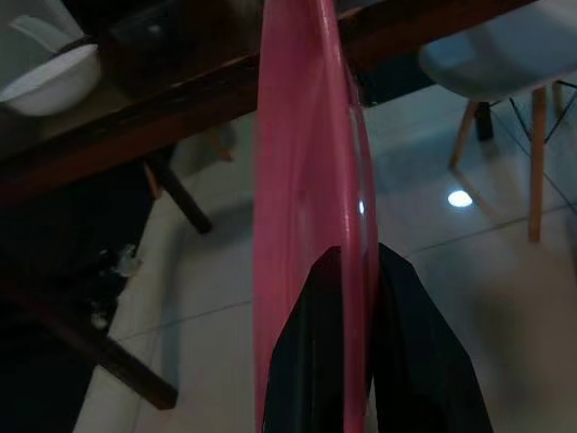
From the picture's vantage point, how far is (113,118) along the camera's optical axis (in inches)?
21.84

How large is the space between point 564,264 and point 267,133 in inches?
34.98

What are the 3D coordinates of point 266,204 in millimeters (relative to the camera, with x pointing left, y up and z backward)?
(10, 6, -215)

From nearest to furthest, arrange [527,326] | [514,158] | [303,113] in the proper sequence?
[303,113] → [527,326] → [514,158]

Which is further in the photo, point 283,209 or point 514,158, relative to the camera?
point 514,158

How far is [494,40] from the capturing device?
80.4 centimetres

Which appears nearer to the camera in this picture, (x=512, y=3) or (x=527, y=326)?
(x=512, y=3)

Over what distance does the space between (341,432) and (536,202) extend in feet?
3.222

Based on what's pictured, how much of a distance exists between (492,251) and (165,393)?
790 mm

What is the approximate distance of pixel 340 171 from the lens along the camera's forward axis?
2.78 inches

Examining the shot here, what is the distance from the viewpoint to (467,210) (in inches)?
42.07

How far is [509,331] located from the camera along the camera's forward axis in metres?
0.819

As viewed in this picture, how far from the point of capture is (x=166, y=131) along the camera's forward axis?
1.811 feet

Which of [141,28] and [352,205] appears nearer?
[352,205]

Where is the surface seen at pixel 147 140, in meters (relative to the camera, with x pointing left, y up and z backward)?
(0.178, 0.097, -0.562)

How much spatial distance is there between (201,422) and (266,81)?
2.946ft

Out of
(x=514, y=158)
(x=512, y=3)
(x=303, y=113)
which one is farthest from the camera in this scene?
(x=514, y=158)

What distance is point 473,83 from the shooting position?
0.809m

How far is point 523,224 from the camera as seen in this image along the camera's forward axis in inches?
38.43

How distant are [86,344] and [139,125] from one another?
1.728ft

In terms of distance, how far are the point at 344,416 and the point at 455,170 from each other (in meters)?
1.224

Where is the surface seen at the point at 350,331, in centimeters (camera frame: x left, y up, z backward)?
(-1.0, -1.8, -7.0)

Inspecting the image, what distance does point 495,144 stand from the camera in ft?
3.966
